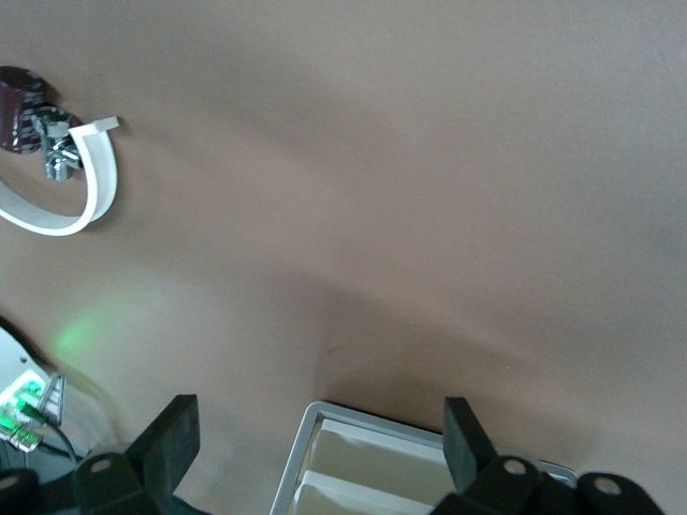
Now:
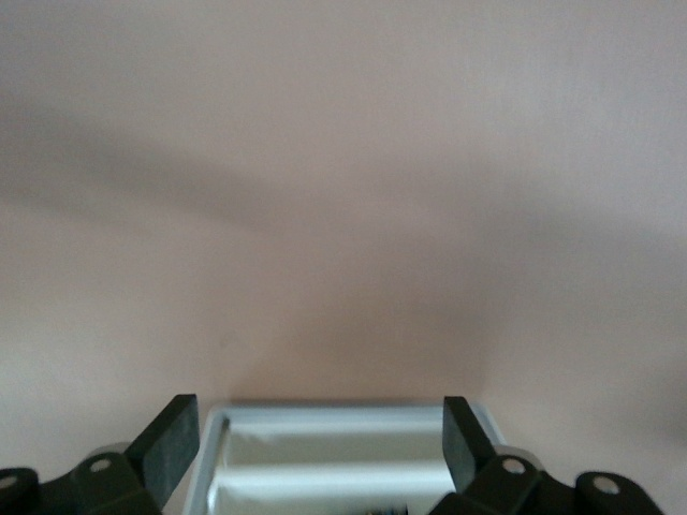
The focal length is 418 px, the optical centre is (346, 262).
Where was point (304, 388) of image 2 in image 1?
[396, 408]
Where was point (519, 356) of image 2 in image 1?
[636, 446]
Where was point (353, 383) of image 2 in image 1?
hidden
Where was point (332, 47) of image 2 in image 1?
[521, 104]
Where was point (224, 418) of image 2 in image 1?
[318, 416]
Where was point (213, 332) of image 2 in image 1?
[324, 340]
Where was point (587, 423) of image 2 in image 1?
out of view
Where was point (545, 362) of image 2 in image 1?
[668, 461]
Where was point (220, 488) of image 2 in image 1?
[304, 483]
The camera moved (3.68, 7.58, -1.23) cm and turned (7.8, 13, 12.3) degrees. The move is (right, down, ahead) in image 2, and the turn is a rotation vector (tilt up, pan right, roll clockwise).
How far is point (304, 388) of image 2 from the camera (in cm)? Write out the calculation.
In image 1: (396, 408)
Lens distortion: small
Corrected for the turn = (396, 408) rotated by (-7.8, -13, -12.3) degrees = (339, 469)
Parallax in y = 469 - 388 = 81 px
Pixels from centre = 469 - 262 = 207 px
Depth = (focal length * move down - pixels from centre * move ahead) / parallax = (418 * 7.58 - 207 * (-1.23)) / 81 = (3168.44 - (-254.61)) / 81 = 3423.05 / 81 = 42.3 cm
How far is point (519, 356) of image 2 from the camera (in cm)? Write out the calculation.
In image 1: (636, 446)
Lens distortion: small
Corrected for the turn = (636, 446) rotated by (-7.8, -13, -12.3) degrees = (559, 435)
Parallax in y = 435 - 356 = 79 px
Pixels from centre = 435 - 262 = 173 px
Depth = (focal length * move down - pixels from centre * move ahead) / parallax = (418 * 7.58 - 173 * (-1.23)) / 79 = (3168.44 - (-212.79)) / 79 = 3381.23 / 79 = 42.8 cm
